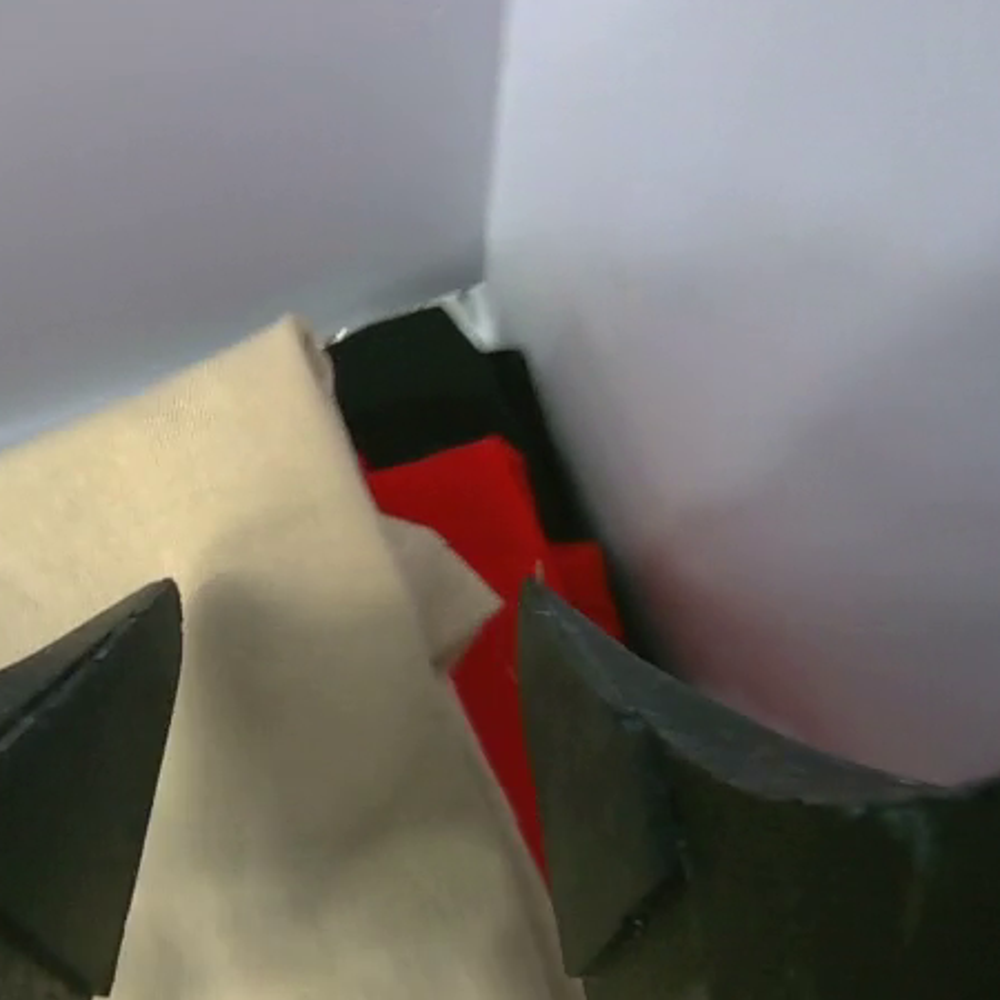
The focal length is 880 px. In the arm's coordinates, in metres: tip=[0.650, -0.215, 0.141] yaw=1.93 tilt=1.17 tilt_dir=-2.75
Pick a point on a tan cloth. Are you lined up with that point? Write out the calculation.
Tan cloth: at (336, 885)
Where the gripper would land if it went straight down: (357, 627)
Gap right in the image ~ -0.003 m
Gap up in the image ~ -0.048 m
Image right, in the arm's axes = (cos(yaw), sin(yaw)) = (cos(1.93), sin(1.93)) = (-0.352, 0.936)
Image up, in the arm's axes = (-sin(yaw), cos(yaw)) = (-0.936, -0.352)
Move = gap right * image right + gap up * image up = -0.003 * (-0.352, 0.936) + (-0.048) * (-0.936, -0.352) = (0.046, 0.014) m
Target = tip + move = (0.650, -0.215) + (0.046, 0.014) = (0.696, -0.201) m
Length of the move = sqrt(0.046**2 + 0.014**2) = 0.048 m
Lined up (within 0.02 m)? 0.048 >= 0.02, so no
